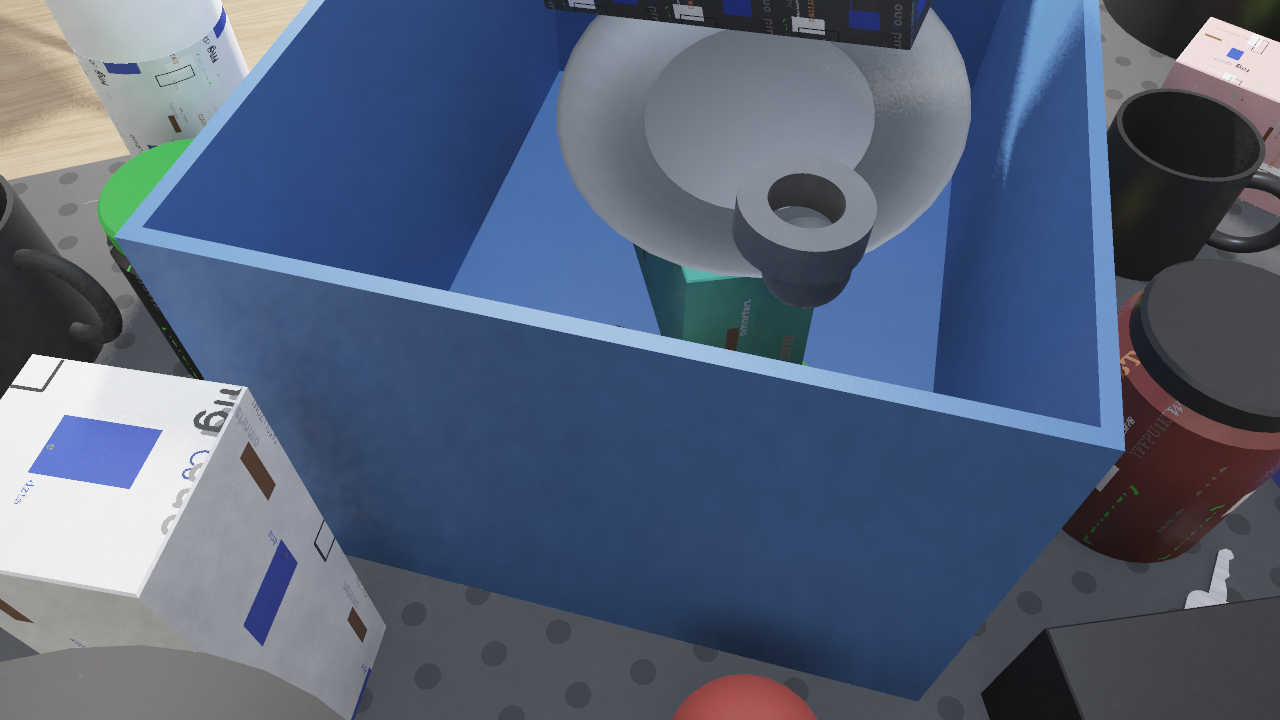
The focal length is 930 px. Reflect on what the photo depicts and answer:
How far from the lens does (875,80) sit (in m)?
0.480

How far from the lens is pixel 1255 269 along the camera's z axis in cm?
40.0

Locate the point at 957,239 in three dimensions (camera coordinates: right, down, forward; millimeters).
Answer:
(187, -71, 547)

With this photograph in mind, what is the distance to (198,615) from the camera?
271 millimetres

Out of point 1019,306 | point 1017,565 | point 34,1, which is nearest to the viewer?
point 1017,565

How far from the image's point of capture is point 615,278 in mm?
568

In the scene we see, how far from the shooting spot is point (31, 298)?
0.478 meters

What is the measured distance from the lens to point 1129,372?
15.37 inches

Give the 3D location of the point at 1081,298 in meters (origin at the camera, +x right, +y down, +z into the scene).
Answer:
(0.137, -0.019, 0.290)

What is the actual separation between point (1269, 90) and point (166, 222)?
0.614 m

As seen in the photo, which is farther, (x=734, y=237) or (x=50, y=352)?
(x=50, y=352)

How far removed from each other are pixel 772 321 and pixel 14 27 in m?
2.182

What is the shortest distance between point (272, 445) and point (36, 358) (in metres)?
0.073

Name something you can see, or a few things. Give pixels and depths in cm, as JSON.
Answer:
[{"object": "jar", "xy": [1189, 410], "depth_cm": 37.5}, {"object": "mug", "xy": [45, 298], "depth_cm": 48.7}]

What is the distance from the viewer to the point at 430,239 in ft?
1.696

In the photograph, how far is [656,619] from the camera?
0.424 meters

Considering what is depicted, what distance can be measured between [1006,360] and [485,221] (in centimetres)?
34.5

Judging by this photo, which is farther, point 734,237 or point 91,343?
point 91,343
